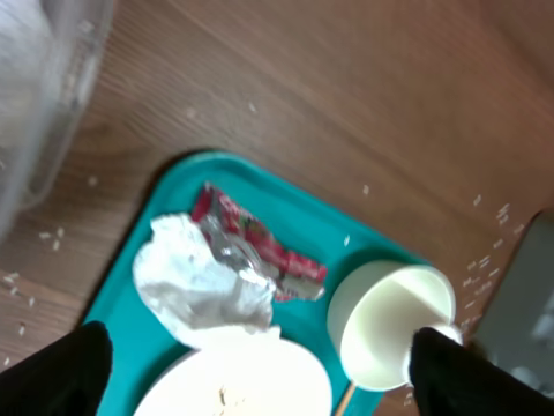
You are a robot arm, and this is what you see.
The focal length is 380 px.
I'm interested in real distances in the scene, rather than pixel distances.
- point 541,277 distance from point 356,289: 0.235 m
- point 495,324 observed depth: 0.433 m
- viewer distance to point 210,295: 0.293 m
- sensor-to-point 541,277 distance: 0.410 m
- range offset point 531,68 behind point 210,202: 0.105 m
- estimated depth of point 356,289: 0.321 m
- point 297,220 distance from lens: 0.320 m
